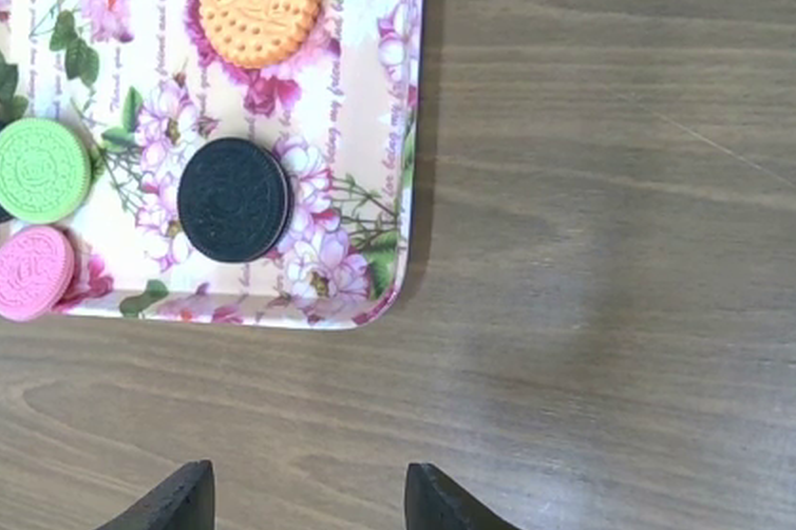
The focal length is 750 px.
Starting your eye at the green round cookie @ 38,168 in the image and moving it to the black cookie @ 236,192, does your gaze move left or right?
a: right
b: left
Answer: a
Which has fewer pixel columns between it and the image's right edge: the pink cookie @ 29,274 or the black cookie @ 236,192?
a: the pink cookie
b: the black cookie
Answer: b
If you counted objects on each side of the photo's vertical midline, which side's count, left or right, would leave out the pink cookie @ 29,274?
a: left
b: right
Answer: b
